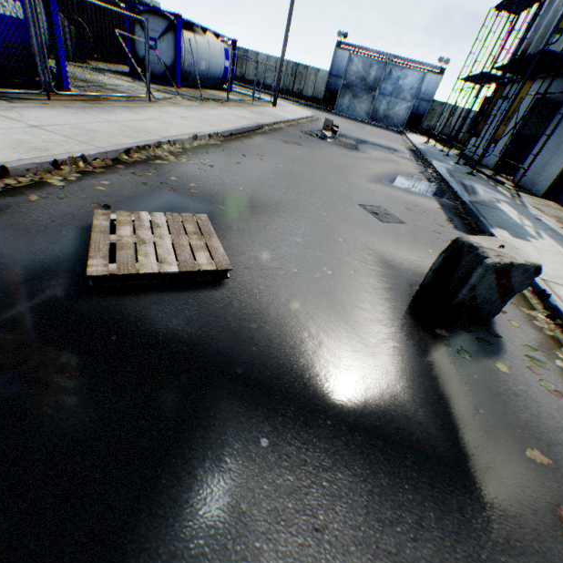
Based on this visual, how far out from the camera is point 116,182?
465 cm

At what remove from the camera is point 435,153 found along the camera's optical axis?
61.3 ft

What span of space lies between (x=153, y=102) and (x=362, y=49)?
3050cm

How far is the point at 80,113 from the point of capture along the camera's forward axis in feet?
22.5

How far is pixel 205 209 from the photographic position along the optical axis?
15.0 ft

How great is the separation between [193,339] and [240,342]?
0.40 m

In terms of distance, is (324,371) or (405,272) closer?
(324,371)

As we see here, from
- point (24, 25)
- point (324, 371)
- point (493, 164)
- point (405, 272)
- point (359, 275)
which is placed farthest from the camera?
point (493, 164)

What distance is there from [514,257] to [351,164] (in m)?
8.05

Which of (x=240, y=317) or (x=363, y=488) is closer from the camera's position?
(x=363, y=488)

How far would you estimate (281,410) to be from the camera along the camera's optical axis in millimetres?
2087

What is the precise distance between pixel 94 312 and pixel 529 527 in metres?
3.44

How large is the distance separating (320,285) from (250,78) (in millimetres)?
39983

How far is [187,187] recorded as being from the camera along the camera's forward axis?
5159 millimetres

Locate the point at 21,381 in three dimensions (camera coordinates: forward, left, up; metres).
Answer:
(1.86, 1.66, -0.64)

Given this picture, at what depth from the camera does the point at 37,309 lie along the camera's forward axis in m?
2.34

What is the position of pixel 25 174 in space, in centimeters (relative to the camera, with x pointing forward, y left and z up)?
(407, 354, 148)

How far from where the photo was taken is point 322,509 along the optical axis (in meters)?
1.64

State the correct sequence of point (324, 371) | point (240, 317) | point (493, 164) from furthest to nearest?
point (493, 164)
point (240, 317)
point (324, 371)

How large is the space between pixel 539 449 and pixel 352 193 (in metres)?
6.08

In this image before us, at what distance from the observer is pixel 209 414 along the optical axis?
1946mm

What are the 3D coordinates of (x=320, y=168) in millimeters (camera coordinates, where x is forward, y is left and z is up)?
(8669, -1153, 3332)
